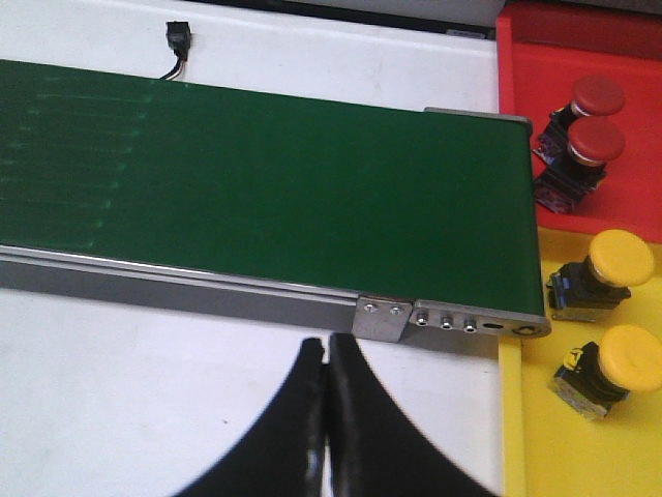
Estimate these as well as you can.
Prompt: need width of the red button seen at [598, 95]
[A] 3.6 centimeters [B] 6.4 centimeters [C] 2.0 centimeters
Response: A

